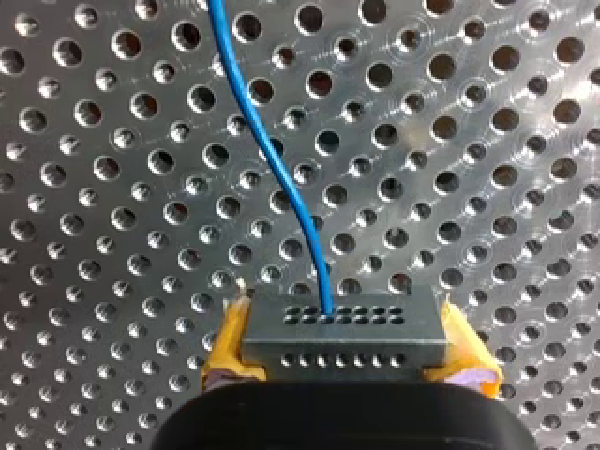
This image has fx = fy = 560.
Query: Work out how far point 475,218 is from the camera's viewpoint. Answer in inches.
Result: 8.1 in
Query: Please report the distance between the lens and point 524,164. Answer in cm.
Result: 19.4 cm
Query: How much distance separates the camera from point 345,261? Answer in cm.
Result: 21.7 cm
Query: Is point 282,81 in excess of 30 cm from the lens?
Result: No
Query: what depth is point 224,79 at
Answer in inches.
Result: 7.5 in
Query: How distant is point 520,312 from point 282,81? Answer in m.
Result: 0.129 m
